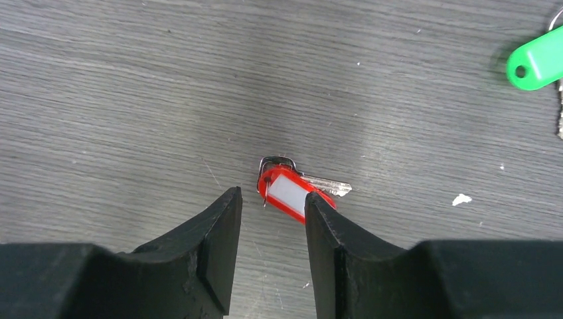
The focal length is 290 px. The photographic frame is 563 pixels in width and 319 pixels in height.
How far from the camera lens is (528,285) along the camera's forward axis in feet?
0.104

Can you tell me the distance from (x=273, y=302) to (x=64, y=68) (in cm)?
18.1

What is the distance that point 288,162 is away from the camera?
160 mm

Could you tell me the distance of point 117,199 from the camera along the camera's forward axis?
0.170 m

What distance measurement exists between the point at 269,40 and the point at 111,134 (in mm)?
101

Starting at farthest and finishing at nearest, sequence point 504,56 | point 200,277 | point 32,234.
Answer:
point 32,234 → point 504,56 → point 200,277

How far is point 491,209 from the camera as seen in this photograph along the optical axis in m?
0.163

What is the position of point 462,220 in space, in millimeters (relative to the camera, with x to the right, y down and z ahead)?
(107, 34, 166)

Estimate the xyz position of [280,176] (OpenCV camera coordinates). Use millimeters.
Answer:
(1, 7, 157)

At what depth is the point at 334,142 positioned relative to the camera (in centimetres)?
15.7

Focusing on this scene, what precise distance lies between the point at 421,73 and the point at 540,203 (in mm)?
104

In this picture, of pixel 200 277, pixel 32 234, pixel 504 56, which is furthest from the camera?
pixel 32 234

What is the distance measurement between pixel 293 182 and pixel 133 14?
0.392ft

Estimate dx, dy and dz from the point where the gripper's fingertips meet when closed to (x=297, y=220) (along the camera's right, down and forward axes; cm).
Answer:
(1.4, 1.5, 1.7)

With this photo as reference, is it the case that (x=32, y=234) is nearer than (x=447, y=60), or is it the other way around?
(x=447, y=60)

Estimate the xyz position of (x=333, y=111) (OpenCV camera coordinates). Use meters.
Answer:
(0.030, -0.027, 0.153)

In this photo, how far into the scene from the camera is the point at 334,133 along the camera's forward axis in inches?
6.13

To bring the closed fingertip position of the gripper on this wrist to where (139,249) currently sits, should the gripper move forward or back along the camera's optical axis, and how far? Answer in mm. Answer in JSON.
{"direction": "back", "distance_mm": 72}

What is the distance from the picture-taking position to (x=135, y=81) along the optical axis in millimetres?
152

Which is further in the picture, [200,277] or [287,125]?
[287,125]

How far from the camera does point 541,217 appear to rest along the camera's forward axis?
0.164 m

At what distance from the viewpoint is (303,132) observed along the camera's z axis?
15.6 cm

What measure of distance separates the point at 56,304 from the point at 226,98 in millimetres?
132

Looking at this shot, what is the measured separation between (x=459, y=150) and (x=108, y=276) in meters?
0.171

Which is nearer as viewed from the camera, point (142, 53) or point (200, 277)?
point (200, 277)

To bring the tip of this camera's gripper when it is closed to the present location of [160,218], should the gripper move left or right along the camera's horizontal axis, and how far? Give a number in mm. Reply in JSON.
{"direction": "left", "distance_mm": 68}

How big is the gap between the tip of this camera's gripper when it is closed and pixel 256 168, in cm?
2.2
